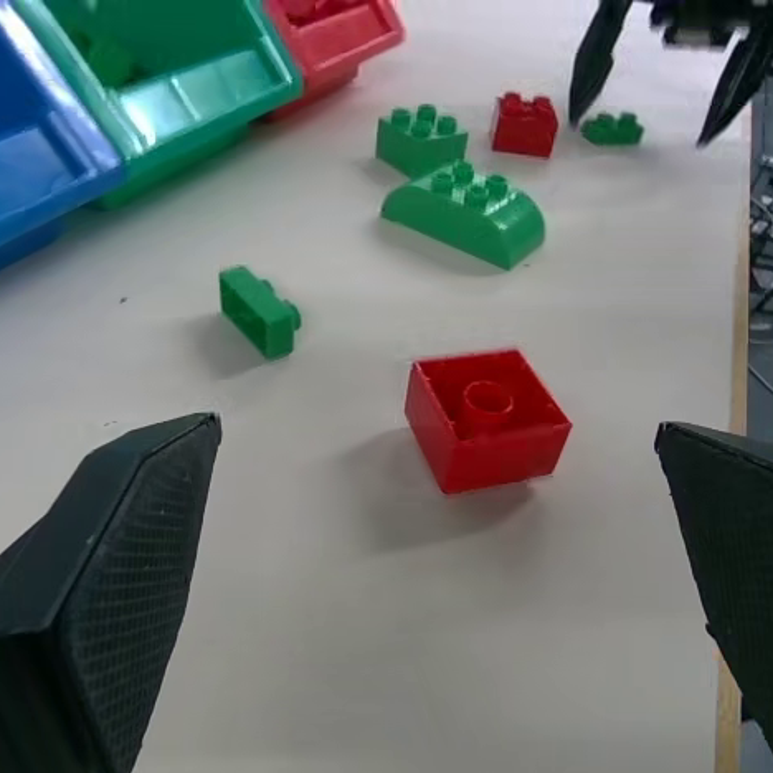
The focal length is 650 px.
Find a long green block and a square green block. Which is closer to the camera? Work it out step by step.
Long green block: pixel (260, 314), depth ≈ 19.5 cm
Square green block: pixel (422, 141), depth ≈ 29.9 cm
Compare the depths: 19.5 < 29.9
Answer: long green block
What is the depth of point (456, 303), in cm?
23.4
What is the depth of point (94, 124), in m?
0.216
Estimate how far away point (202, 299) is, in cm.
22.1
